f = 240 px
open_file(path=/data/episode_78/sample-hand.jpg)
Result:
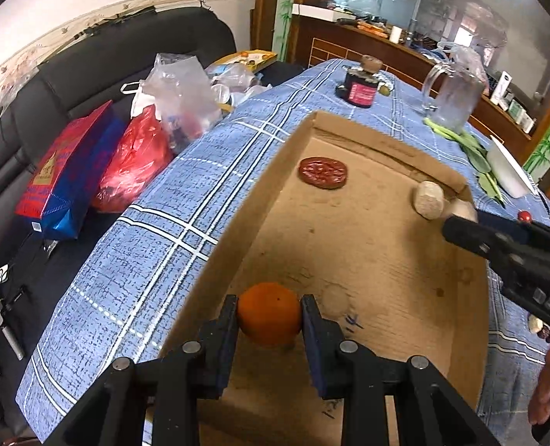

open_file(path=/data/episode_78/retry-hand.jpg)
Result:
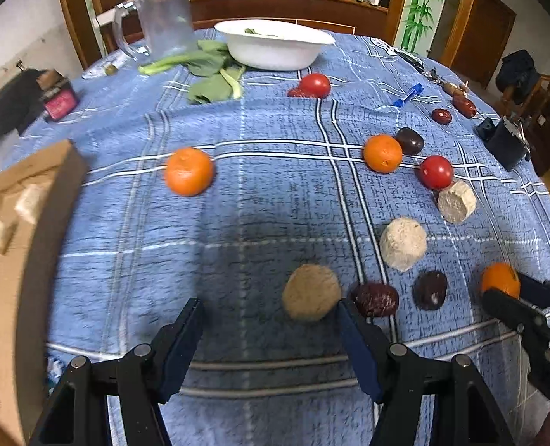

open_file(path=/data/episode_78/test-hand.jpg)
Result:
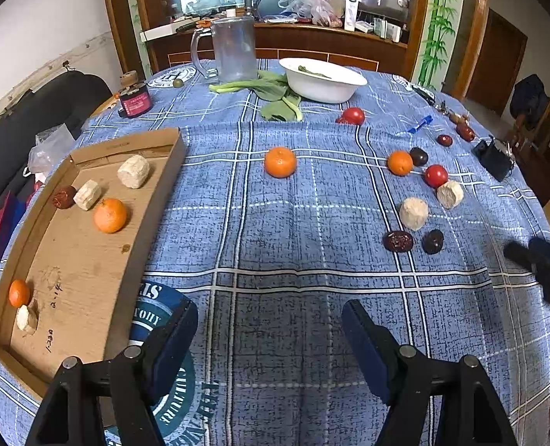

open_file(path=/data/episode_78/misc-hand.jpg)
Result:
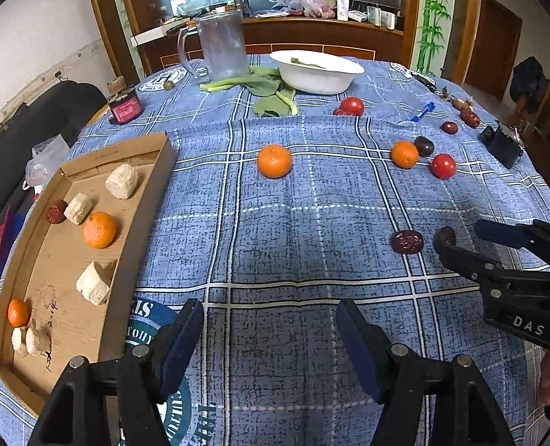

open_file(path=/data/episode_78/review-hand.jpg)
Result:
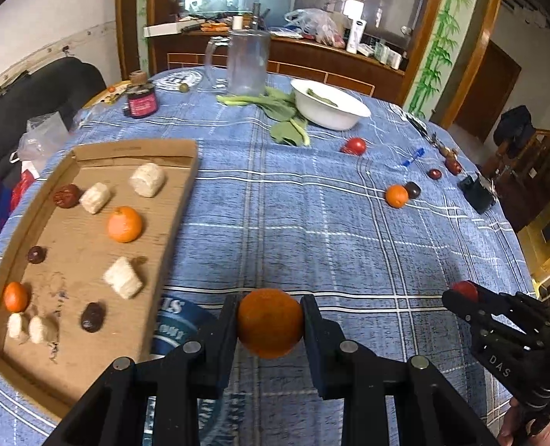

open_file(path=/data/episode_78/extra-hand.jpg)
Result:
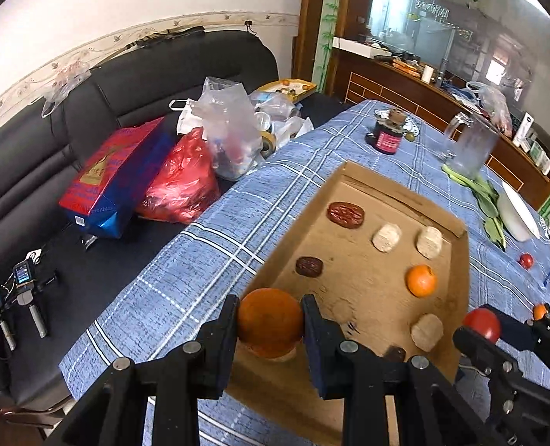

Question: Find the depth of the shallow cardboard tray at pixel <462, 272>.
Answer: about 22.0 cm

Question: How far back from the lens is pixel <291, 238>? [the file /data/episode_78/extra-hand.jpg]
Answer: about 23.0 cm

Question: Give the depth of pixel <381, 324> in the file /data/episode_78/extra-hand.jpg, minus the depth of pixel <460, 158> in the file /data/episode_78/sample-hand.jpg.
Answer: -10.8 cm

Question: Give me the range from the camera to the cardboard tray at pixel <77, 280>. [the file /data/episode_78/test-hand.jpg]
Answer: about 16.7 cm

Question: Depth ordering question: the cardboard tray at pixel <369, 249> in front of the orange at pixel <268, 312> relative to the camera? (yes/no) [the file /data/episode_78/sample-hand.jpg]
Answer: no

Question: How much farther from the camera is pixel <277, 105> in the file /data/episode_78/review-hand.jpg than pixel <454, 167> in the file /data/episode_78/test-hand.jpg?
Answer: 11.8 cm

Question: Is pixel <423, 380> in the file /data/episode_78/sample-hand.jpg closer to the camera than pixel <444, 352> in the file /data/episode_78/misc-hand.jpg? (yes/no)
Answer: yes

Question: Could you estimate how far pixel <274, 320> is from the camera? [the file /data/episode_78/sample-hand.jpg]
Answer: about 9.7 cm

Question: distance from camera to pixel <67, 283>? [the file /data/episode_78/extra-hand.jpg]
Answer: about 49.7 cm

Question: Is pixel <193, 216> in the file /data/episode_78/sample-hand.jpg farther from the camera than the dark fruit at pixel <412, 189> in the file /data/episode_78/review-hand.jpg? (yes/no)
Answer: no

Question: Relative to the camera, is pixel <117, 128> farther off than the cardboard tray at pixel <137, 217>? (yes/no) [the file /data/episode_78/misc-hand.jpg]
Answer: yes

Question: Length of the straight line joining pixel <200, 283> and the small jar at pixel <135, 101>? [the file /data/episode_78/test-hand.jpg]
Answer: about 37.5 cm

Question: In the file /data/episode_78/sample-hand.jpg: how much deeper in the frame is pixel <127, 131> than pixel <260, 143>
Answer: about 22.4 cm

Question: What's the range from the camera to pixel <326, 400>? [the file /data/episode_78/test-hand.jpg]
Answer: about 12.2 cm

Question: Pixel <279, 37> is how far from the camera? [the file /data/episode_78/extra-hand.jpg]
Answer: about 115.7 cm

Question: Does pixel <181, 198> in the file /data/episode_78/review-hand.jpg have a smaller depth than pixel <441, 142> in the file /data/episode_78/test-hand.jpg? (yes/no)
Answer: yes

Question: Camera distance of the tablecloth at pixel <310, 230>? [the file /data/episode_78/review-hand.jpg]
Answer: about 24.6 cm

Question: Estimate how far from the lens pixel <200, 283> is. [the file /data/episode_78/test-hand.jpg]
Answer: about 17.4 cm

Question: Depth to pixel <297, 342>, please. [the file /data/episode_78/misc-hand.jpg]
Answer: about 13.8 cm

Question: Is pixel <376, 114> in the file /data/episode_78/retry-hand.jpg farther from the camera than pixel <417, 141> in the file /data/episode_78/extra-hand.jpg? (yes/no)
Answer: no

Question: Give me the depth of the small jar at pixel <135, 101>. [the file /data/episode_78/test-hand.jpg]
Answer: about 34.0 cm

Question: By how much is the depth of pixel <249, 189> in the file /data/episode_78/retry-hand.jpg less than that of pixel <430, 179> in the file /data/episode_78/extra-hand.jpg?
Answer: 21.7 cm

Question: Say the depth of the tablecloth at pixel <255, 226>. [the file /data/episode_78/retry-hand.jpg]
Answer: about 14.4 cm

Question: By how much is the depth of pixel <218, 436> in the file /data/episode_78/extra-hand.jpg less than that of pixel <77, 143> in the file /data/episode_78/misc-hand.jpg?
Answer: 19.9 cm

